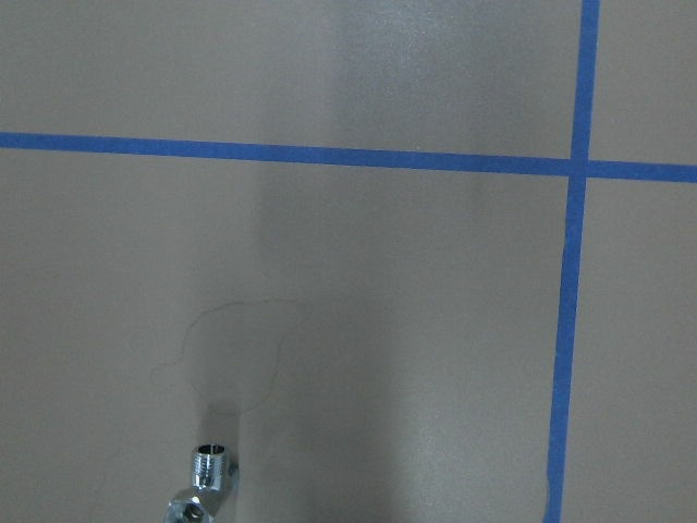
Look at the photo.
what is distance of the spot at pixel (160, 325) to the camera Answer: About 12.5 in
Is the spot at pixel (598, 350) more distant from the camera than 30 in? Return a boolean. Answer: False
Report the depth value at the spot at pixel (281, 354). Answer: About 12.2 in
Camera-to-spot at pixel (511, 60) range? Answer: About 11.6 in
